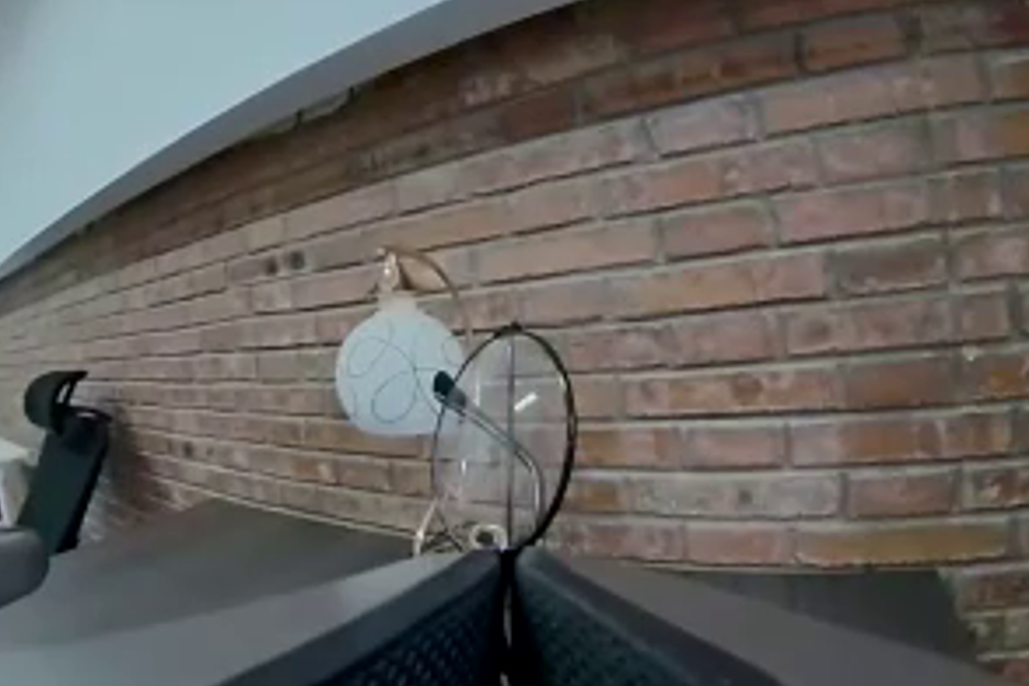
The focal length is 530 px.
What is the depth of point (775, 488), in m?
0.53
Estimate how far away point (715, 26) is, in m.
0.53
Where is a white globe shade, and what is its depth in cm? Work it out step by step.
Pixel: (393, 355)
Opposite edges: (368, 432), (420, 310)
Size in pixels = √((420 - 368)² + (432 - 310)²) = 133 px
Real size ≈ 12.7 cm
Distance = focal length · real size / size in pixels = 530 · 12.7 / 133 = 50.6 cm
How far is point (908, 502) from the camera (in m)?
0.47
